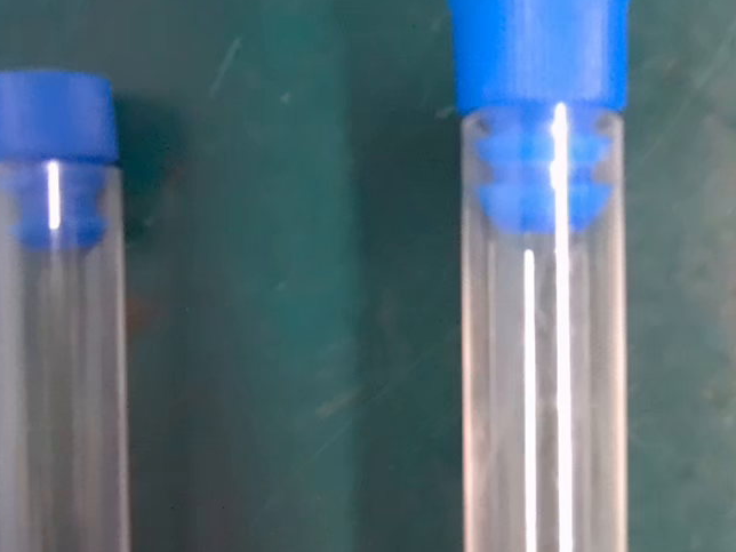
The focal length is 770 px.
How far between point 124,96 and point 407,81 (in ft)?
0.130

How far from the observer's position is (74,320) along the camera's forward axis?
0.104 metres

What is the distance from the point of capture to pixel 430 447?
0.340 ft

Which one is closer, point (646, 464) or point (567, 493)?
point (567, 493)

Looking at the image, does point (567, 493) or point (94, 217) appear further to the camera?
point (94, 217)

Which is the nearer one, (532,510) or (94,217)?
(532,510)

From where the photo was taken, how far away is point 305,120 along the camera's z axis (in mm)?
108

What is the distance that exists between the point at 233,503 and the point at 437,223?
45 mm

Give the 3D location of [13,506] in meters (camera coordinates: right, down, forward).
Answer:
(-0.039, 0.024, 0.101)

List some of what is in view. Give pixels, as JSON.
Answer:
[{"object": "resting tube", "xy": [57, 454]}]

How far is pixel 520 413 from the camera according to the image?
0.067 m

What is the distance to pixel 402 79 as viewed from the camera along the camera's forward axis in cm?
10.4

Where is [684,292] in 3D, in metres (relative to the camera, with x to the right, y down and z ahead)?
(0.041, 0.002, 0.093)

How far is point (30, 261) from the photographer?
104 mm

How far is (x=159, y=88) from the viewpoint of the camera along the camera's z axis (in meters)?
0.114

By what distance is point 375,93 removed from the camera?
0.105 m

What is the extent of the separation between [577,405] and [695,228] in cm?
3.9

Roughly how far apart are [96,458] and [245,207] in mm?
34
